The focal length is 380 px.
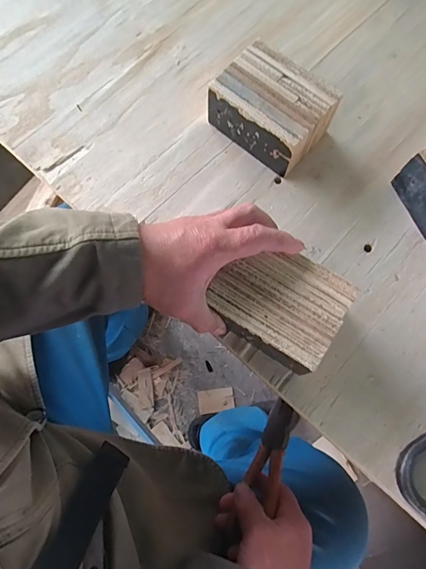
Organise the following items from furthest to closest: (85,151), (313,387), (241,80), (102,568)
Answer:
1. (85,151)
2. (241,80)
3. (313,387)
4. (102,568)

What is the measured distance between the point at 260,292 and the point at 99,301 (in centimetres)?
14.2

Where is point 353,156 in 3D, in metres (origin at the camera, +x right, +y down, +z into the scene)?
(0.172, -0.157, 0.463)

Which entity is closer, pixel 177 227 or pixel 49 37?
pixel 177 227

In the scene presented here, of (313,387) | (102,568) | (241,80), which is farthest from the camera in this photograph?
(241,80)

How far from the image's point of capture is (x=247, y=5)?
1.793 feet

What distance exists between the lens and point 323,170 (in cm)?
45.5

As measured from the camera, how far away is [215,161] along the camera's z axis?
458mm

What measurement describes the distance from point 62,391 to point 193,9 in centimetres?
54.6

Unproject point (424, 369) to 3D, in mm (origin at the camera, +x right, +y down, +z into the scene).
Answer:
(217, 87, 387)

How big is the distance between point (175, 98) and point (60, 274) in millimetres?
312

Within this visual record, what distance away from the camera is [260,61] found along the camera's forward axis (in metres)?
0.430

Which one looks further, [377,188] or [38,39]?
[38,39]

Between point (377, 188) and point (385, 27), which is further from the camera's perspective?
point (385, 27)

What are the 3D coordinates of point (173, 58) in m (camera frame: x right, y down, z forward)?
(-0.053, -0.305, 0.511)

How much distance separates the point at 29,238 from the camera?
0.296 m

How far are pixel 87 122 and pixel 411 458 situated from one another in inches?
20.28

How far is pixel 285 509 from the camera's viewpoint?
401 millimetres

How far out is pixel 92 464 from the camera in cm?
34.4

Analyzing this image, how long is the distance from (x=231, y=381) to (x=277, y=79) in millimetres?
762

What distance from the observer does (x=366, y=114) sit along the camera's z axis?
1.596 ft

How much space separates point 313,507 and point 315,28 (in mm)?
638

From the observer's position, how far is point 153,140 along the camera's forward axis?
468 mm
